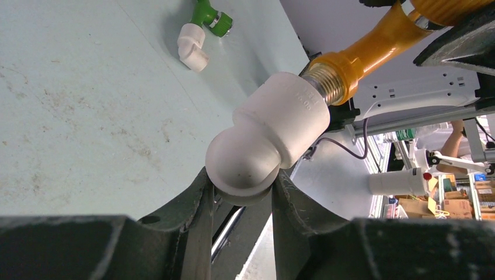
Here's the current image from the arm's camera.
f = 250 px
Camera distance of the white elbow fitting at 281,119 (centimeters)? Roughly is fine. Roughly 10 cm from the viewpoint.
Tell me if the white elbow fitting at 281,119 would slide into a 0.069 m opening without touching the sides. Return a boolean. true
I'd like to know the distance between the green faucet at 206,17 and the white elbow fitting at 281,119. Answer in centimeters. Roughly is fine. Best guess: 38 cm.
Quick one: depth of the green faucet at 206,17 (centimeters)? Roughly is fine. Depth: 41 cm.
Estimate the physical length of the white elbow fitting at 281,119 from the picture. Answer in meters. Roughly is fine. It measures roughly 0.06 m.
